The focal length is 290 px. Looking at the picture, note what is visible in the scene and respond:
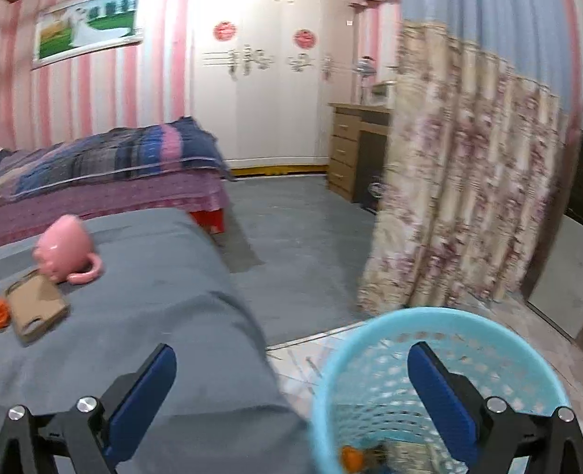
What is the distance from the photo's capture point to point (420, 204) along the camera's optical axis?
712 millimetres

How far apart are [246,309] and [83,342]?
18.8cm

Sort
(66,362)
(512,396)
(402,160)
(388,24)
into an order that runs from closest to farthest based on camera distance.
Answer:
(66,362), (512,396), (402,160), (388,24)

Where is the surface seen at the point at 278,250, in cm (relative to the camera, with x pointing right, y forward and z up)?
(-6.3, 144.5, -6.6)

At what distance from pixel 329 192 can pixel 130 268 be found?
2.118 meters

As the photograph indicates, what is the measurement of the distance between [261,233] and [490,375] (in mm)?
1434

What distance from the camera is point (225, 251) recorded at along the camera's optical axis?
1404mm

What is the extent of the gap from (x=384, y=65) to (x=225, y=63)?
1.386 m

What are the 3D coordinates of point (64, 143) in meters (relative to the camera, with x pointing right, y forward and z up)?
(-2.425, 2.273, 1.075)

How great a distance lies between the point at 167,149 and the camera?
1117 millimetres

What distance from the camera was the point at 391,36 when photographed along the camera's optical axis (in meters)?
2.028

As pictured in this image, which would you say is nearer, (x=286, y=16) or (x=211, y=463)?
(x=211, y=463)

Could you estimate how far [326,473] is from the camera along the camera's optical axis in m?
0.130

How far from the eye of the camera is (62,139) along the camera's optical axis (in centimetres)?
226.4

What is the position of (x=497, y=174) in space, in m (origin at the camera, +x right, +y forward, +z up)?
(0.665, 0.750, 0.216)

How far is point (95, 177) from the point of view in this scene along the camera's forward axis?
0.990m

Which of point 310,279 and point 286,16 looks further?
point 286,16

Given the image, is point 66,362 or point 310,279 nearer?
point 66,362

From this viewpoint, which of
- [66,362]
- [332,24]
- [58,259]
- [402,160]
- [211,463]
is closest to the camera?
[211,463]

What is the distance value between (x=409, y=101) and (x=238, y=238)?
113.3 cm

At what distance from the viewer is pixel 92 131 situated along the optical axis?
94.41 inches

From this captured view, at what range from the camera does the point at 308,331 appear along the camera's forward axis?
3.077 feet

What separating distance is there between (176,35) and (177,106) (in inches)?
32.43
